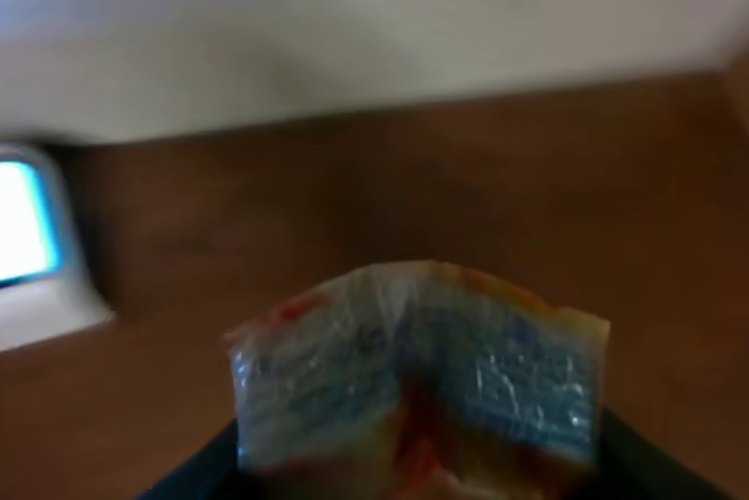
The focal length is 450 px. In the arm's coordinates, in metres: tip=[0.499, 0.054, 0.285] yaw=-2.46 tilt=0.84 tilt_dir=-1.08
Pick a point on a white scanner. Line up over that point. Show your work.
White scanner: at (15, 228)
Where the gripper would land: (413, 413)
Gap right in the picture ≈ -0.220 m
Gap up in the picture ≈ 0.116 m
Picture right, in the arm's axes = (cos(yaw), sin(yaw)) = (cos(-2.46), sin(-2.46)) = (-0.777, -0.630)
Picture up, in the arm's axes = (-sin(yaw), cos(yaw)) = (0.630, -0.777)
Move = gap right × picture right + gap up × picture up = -0.220 × (-0.777, -0.630) + 0.116 × (0.630, -0.777) = (0.244, 0.048) m
New position = tip + move = (0.499, 0.054) + (0.244, 0.048) = (0.743, 0.102) m
Distance to move = √(0.244² + 0.048²) = 0.249 m
Lined up already (within 0.02 m)? 0.249 ≥ 0.02, so no
